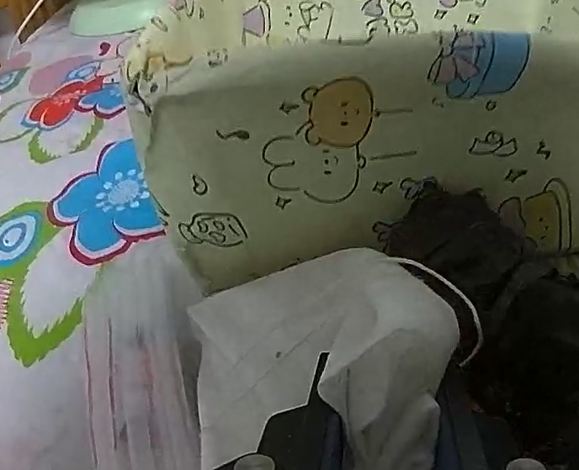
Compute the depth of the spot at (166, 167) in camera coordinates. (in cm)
15.3 centimetres.
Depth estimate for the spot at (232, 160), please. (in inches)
5.9 inches.
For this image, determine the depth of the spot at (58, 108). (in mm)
346 millimetres.
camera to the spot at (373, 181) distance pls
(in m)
0.159 metres.
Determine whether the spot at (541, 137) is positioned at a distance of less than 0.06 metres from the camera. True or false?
False.
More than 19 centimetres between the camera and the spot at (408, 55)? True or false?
False.
